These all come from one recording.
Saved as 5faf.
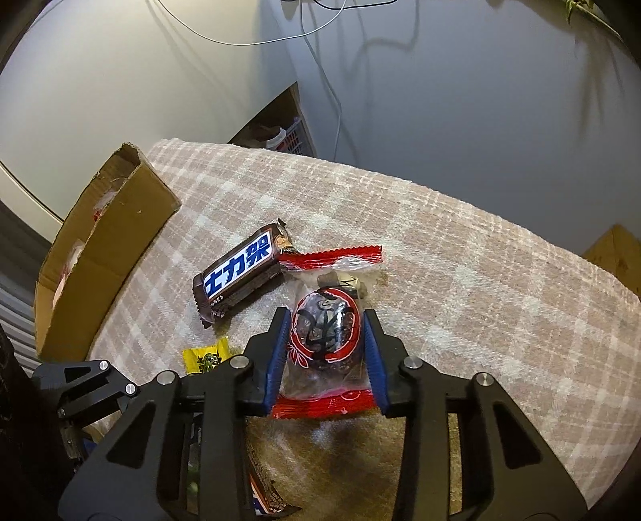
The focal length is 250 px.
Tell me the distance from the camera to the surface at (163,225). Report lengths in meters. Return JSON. {"value_m": 0.208}
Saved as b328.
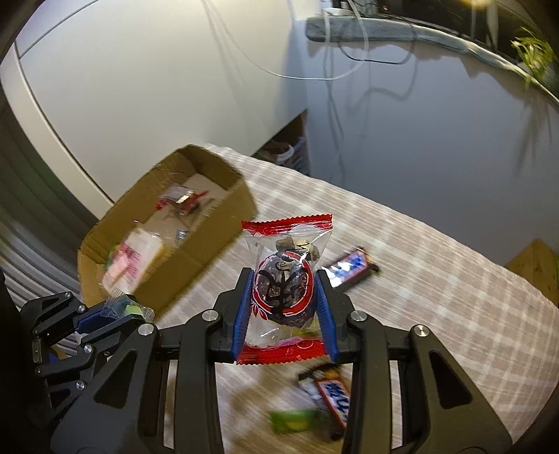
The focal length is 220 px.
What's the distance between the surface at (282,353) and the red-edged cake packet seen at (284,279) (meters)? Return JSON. {"value_m": 0.042}
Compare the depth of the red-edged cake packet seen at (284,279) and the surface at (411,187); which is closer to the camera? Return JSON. {"value": "red-edged cake packet seen at (284,279)"}
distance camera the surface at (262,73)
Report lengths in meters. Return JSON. {"value_m": 0.452}
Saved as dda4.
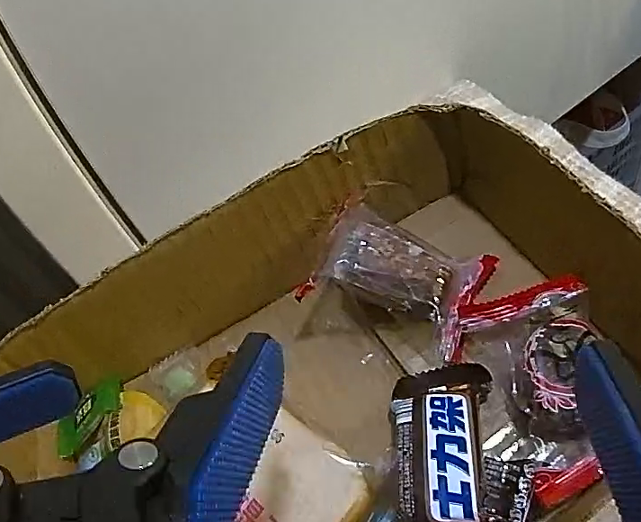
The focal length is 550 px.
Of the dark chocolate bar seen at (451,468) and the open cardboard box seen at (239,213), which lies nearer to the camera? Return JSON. {"value": "dark chocolate bar"}
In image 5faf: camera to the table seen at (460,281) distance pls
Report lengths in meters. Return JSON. {"value_m": 0.123}
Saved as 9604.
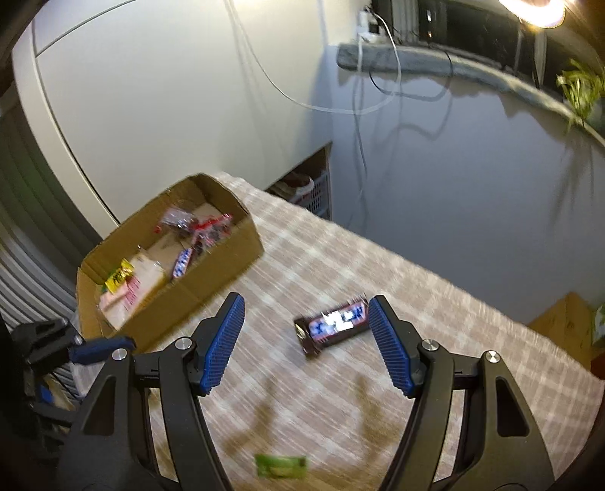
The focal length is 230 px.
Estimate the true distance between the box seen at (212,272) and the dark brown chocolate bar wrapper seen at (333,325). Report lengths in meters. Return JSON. {"value_m": 0.133}
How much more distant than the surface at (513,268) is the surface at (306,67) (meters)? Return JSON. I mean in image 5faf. {"value_m": 0.394}
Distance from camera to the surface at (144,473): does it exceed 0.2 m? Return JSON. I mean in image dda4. {"value": false}
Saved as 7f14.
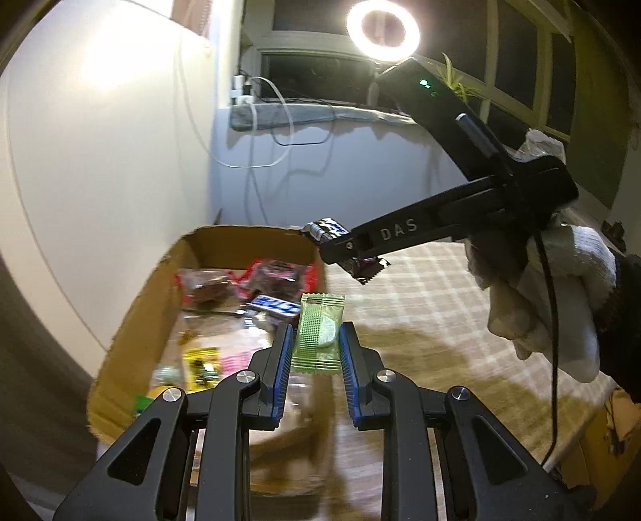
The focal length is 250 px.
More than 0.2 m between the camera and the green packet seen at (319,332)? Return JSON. {"value": false}
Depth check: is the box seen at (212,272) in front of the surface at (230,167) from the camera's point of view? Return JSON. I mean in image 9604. {"value": true}
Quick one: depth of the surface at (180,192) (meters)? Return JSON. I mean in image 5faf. {"value_m": 0.224}
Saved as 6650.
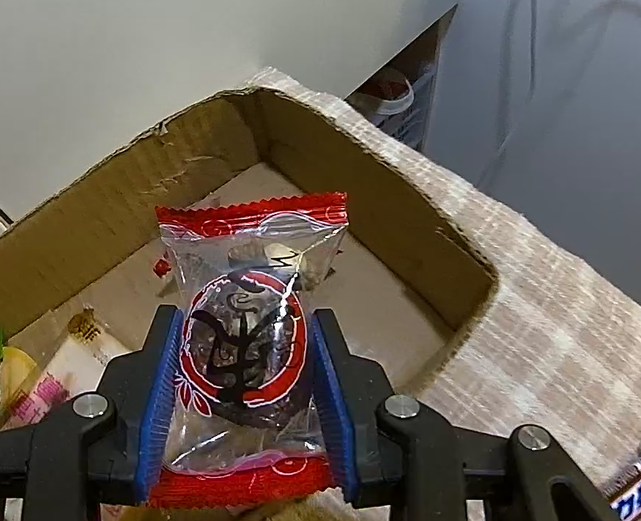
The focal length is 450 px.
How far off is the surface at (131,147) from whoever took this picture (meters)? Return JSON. {"value_m": 0.207}
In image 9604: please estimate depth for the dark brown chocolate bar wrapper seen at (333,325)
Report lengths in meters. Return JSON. {"value_m": 0.199}
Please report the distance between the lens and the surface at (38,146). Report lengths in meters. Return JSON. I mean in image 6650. {"value_m": 0.227}
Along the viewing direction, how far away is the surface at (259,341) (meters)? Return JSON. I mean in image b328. {"value_m": 0.101}
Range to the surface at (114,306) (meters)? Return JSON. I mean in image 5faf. {"value_m": 0.180}
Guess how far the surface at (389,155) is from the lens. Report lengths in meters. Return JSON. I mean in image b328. {"value_m": 0.607}
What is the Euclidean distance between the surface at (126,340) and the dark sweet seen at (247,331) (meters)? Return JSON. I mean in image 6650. {"value_m": 0.146}
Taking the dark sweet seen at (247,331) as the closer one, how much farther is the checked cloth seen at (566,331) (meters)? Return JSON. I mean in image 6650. {"value_m": 0.114}
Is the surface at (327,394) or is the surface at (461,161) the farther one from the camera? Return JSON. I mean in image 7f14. {"value": "surface at (327,394)"}
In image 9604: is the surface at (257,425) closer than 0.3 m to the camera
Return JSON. {"value": true}
